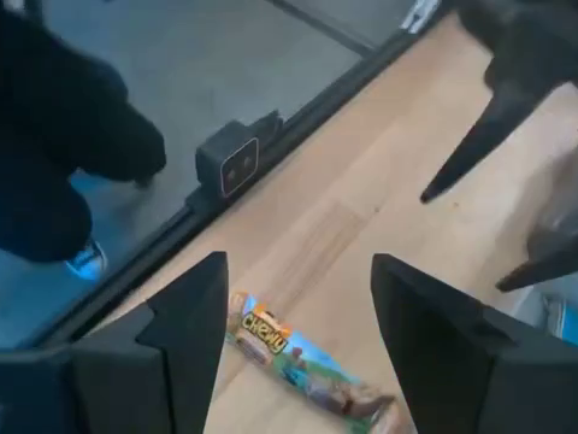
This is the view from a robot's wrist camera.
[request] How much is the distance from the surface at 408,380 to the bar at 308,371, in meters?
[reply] About 0.169 meters apart.
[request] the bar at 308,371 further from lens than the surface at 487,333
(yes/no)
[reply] yes
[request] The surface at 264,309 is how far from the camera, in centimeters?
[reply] Maybe 26.3 centimeters.
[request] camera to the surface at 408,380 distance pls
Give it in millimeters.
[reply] Around 90 millimeters.
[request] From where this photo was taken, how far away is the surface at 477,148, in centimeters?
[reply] Estimated at 16.3 centimeters.
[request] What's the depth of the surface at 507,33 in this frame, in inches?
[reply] It's about 7.7 inches away.
